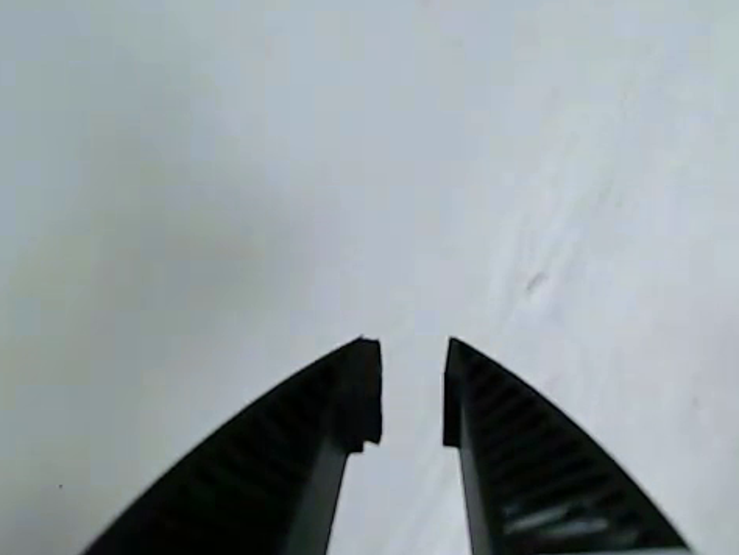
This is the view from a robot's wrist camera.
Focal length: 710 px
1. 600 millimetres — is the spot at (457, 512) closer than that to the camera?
yes
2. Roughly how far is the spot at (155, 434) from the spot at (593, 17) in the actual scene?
It's about 248 millimetres.
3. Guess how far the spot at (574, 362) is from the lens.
258 millimetres, roughly.
